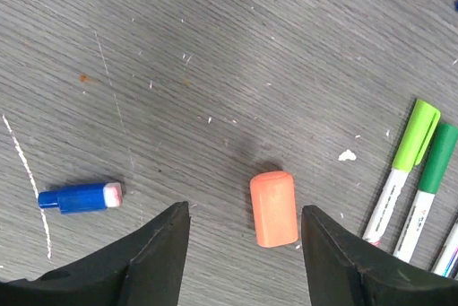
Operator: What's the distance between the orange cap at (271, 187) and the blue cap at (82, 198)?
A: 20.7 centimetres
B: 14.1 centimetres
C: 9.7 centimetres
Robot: C
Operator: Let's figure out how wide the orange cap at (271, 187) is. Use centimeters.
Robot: 2.3 centimetres
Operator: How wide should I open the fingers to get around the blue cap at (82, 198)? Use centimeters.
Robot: 1.3 centimetres
